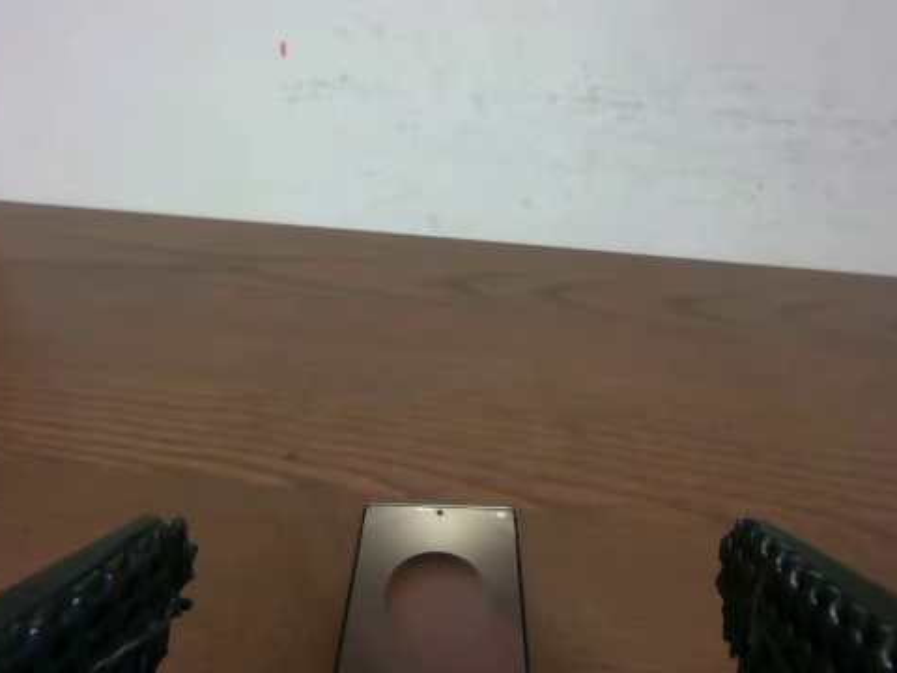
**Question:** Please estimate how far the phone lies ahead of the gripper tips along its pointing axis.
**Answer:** 11.5cm

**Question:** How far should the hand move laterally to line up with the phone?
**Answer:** 0.9cm left

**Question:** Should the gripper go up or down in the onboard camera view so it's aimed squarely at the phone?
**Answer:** down

